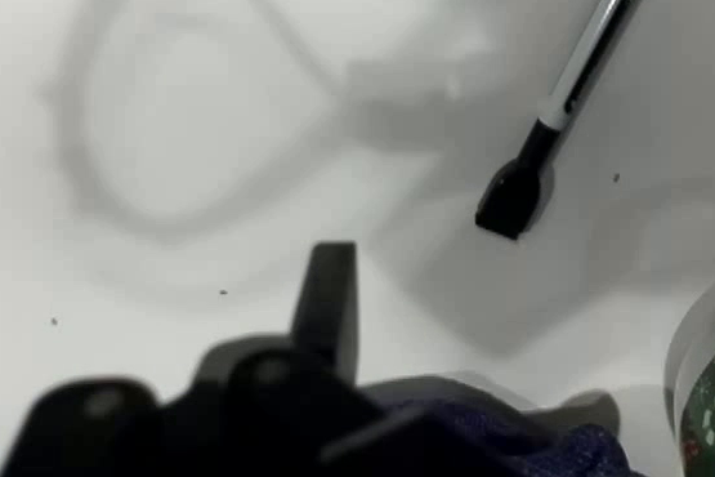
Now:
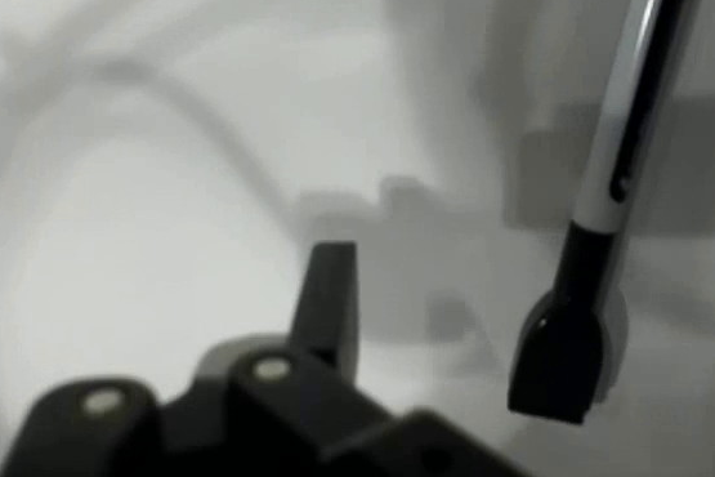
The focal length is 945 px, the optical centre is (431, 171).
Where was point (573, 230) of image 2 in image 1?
[538, 125]
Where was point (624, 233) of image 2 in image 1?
[568, 131]
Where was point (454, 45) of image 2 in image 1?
[493, 6]
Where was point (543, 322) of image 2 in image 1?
[502, 181]
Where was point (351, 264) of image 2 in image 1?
on the gripper
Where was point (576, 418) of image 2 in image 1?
[513, 236]
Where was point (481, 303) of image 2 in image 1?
[471, 160]
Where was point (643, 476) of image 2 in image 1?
[541, 282]
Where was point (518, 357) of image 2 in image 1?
[488, 195]
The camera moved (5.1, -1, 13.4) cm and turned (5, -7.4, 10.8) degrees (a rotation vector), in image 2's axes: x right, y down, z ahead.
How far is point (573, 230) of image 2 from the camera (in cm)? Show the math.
Match in image 1: (538, 125)
Lens distortion: small
With the camera's turn undone = (538, 125) rotated by (-5, 7.4, -10.8) degrees = (660, 176)
Parallax in x = 660 − 573 = 87 px
Pixels from centre = 660 − 431 = 229 px
Depth = (focal length × move right − pixels from centre × move ahead) / parallax = (945 × 5.1 − 229 × 13.4) / 87 = (4819.5 − 3068.6) / 87 = 1750.9 / 87 = 20.1 cm
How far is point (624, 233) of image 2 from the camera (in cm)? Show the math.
Match in image 1: (568, 131)
Lens distortion: small
With the camera's turn undone = (568, 131) rotated by (-5, 7.4, -10.8) degrees = (692, 176)
Parallax in x = 692 − 624 = 68 px
Pixels from centre = 692 − 431 = 261 px
Depth = (focal length × move right − pixels from centre × move ahead) / parallax = (945 × 5.1 − 261 × 13.4) / 68 = (4819.5 − 3497.4) / 68 = 1322.1 / 68 = 19.4 cm
